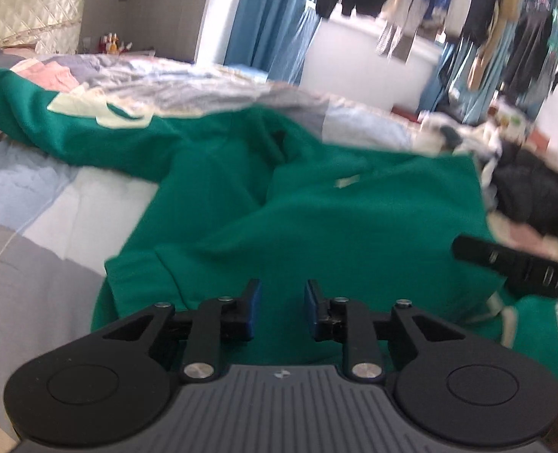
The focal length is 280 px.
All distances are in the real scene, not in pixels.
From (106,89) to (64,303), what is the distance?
1.782ft

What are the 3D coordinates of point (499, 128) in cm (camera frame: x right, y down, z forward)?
(136.5, -60.0, 129.9)

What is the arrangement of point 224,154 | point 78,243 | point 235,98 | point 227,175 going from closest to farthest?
1. point 78,243
2. point 227,175
3. point 224,154
4. point 235,98

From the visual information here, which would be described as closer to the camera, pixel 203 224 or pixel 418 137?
pixel 203 224

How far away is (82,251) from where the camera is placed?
0.742 feet

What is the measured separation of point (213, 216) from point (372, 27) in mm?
2211

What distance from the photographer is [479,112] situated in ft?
4.047

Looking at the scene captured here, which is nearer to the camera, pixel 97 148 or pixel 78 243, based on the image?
pixel 78 243

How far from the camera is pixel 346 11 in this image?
1163mm

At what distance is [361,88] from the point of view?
80.72 inches

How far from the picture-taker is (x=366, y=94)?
208.7 centimetres

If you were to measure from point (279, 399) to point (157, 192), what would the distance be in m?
0.256

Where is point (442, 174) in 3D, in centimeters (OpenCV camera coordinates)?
(21.9, -6.9, 33.5)

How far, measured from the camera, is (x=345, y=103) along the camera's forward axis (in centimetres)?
81.1

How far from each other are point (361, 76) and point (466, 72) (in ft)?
3.111

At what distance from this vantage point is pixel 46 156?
1.025 feet

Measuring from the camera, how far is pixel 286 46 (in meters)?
1.261

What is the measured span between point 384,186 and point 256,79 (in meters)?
0.676

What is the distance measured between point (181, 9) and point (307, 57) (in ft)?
3.759

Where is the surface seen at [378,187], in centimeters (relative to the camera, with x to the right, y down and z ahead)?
(10.9, -4.2, 29.8)

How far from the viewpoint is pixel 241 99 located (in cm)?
63.4

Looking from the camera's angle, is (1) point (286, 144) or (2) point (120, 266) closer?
(2) point (120, 266)

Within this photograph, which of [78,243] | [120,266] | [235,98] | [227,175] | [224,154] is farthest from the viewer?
[235,98]
